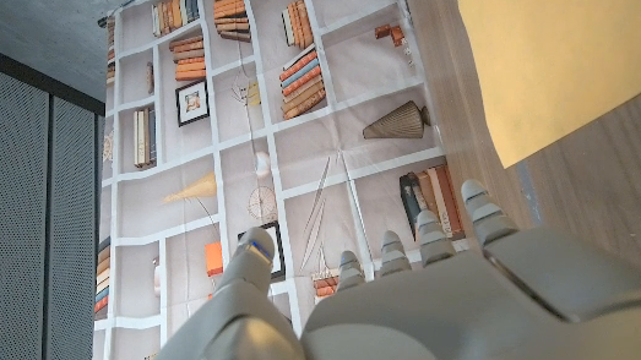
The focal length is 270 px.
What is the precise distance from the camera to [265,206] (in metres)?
0.574

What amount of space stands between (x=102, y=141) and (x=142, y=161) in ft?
3.197

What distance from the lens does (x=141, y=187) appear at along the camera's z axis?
68.8 centimetres

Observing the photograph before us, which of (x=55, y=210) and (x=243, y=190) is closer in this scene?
(x=243, y=190)

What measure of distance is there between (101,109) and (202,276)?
1.347 meters

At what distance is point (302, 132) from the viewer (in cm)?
59.7

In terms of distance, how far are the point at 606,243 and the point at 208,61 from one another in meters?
0.800

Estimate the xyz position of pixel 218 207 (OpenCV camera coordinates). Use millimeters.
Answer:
(-221, 57, 606)

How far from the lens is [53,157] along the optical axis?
1.249 m

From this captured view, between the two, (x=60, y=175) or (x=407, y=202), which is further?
(x=60, y=175)

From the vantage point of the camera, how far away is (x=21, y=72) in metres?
1.224

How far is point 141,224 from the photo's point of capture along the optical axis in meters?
0.658

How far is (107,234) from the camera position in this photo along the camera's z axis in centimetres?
68.1

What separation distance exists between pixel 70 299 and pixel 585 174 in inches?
63.94

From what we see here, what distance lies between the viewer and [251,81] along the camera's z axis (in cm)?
67.6

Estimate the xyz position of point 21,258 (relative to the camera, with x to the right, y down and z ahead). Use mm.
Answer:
(-1132, 280, 1074)

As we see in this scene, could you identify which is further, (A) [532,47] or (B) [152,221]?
(B) [152,221]
